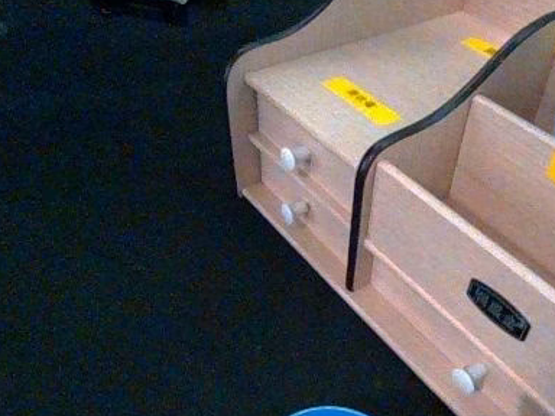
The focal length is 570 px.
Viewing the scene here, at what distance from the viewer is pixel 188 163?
0.40m

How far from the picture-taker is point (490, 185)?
27.0 cm

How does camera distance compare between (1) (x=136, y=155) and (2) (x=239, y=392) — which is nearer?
(2) (x=239, y=392)

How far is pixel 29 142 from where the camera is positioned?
16.45 inches

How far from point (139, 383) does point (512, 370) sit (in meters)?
0.17

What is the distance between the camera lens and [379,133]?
27.8cm

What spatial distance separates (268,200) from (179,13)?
0.12 metres

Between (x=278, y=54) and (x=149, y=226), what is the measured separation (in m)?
0.13

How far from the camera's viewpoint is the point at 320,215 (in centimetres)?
31.8

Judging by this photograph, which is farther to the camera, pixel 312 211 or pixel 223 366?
pixel 312 211

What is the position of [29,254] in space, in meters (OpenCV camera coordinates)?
(-0.140, 0.027, 0.334)

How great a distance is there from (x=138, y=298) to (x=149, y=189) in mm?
92

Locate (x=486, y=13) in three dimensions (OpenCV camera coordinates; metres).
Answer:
(0.138, -0.128, 0.375)

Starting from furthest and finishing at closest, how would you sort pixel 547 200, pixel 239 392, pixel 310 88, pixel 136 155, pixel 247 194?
pixel 136 155, pixel 247 194, pixel 310 88, pixel 239 392, pixel 547 200

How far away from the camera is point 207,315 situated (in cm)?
30.0

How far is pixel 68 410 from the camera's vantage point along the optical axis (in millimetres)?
259

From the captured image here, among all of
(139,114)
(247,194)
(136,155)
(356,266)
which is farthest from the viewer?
(139,114)

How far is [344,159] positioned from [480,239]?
80mm

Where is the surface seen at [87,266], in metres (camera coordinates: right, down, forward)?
(-0.106, 0.033, 0.327)

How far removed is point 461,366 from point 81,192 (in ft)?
0.84

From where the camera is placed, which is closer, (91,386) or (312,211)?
(91,386)

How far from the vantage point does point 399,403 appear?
0.842 feet

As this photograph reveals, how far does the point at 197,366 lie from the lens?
275 mm
